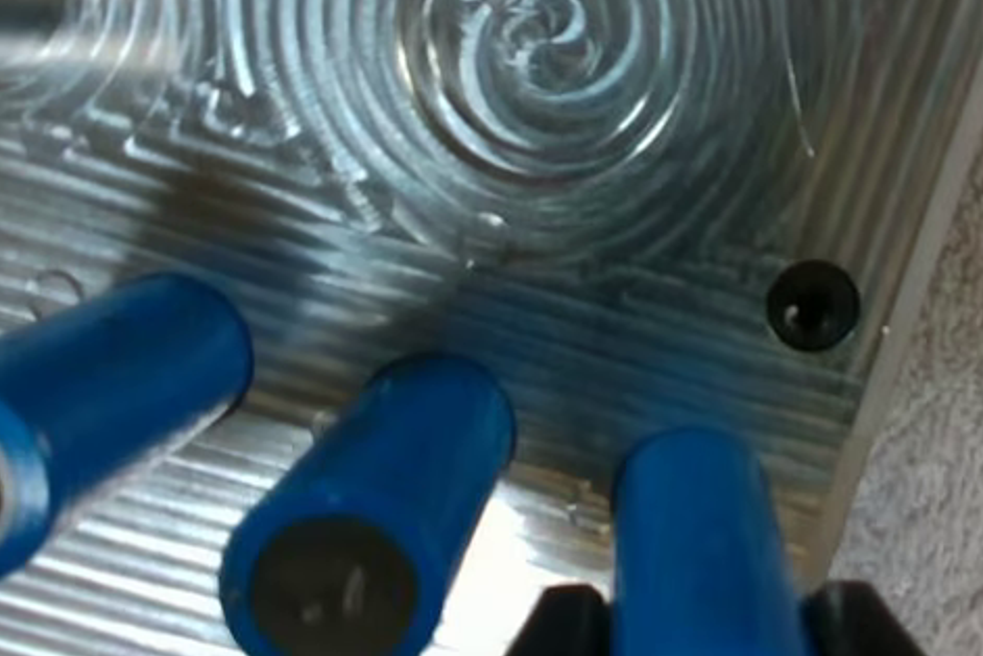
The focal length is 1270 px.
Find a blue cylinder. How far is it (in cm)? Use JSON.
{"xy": [94, 387], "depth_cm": 11.3}
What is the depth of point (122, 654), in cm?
15.5
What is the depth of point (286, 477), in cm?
11.0
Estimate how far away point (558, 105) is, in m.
0.141
